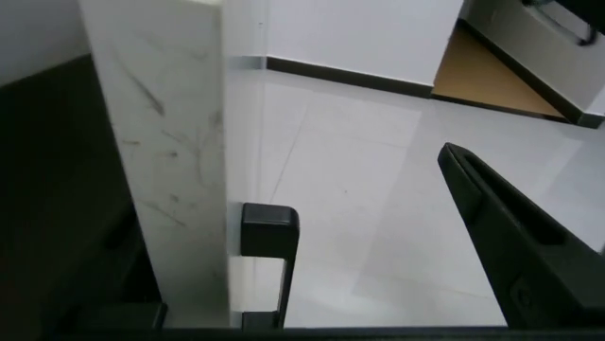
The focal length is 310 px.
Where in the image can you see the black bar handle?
(269, 252)

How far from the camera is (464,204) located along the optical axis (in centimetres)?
10.4

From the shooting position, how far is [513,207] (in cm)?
9.0

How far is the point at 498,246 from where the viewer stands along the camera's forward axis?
0.089 meters

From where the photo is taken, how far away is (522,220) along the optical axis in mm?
87
